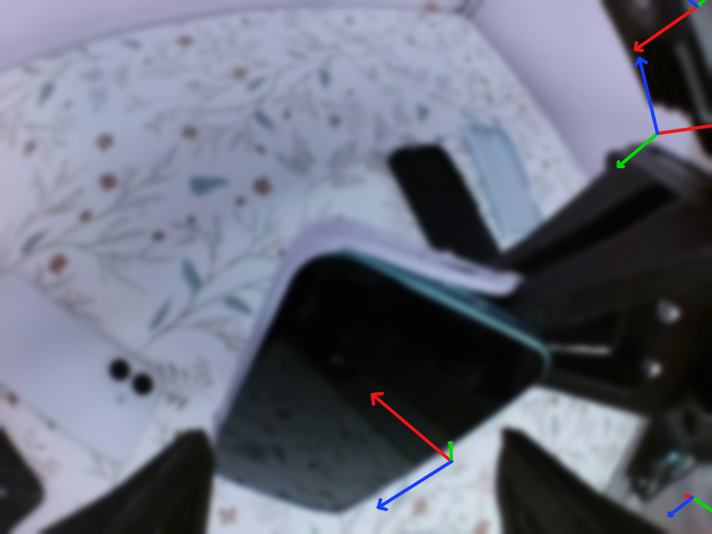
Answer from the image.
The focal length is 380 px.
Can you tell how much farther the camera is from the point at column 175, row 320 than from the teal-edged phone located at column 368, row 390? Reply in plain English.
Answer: The point at column 175, row 320 is farther by 141 mm.
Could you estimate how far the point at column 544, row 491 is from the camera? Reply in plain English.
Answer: Close to 64 mm.
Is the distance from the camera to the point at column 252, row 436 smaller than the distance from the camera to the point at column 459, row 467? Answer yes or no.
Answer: yes
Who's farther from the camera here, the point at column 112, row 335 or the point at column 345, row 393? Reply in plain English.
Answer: Probably the point at column 112, row 335.
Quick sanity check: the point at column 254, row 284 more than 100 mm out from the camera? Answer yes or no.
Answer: yes
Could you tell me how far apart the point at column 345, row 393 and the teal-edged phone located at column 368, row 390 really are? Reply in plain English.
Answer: Straight line: 6 mm.
